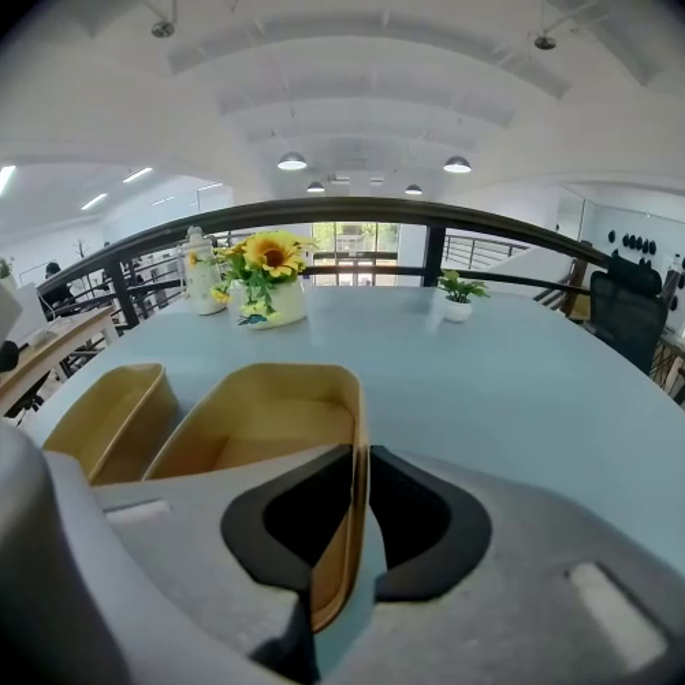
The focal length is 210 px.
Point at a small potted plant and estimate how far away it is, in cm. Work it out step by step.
Pixel: (457, 305)
Opposite edges: (446, 297), (486, 290)
Apparent span = sqrt((486 - 446)**2 + (297 - 290)**2) = 41 px
Actual span ~ 7.6 cm
Distance = focal length * actual span / apparent span = 210 * 7.6 / 41 = 38.9 cm
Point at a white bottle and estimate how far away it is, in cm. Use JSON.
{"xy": [203, 274], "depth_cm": 37.3}
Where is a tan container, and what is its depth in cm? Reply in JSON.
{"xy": [265, 412], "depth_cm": 17.3}
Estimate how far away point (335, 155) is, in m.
3.988
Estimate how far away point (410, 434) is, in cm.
17.8
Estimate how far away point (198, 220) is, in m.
0.540
